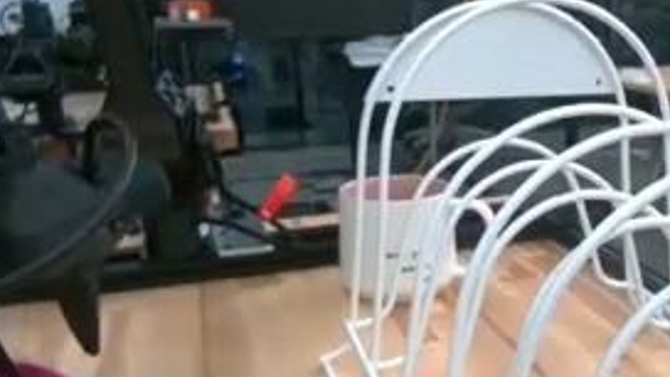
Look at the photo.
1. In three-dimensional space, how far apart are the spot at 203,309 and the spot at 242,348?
About 9.9 cm.
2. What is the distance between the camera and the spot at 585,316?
About 60.3 cm.
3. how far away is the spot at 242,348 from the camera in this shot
About 60.0 cm.
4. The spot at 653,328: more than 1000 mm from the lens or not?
No.
